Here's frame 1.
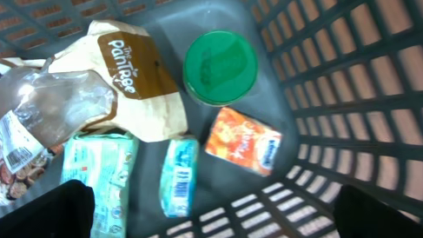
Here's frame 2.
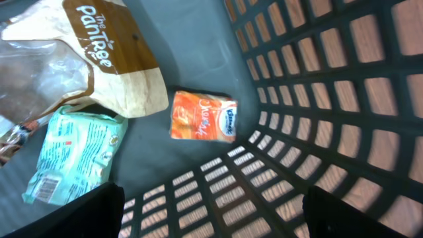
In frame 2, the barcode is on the left.
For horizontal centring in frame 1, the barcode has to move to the right.
